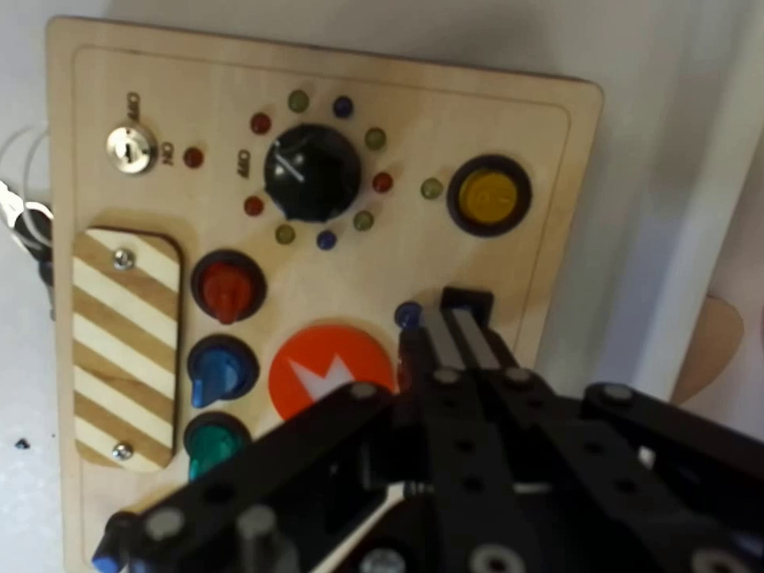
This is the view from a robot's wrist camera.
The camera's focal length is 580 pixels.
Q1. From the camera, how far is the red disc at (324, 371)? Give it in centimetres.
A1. It's 18.1 cm away.

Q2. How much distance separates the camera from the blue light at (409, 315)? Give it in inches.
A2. I'd estimate 6.9 in.

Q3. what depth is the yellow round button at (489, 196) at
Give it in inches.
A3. Depth: 6.3 in.

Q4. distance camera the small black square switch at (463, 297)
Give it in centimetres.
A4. Roughly 17.1 cm from the viewpoint.

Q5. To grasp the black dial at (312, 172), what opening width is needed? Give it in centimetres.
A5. Approximately 2.6 cm.

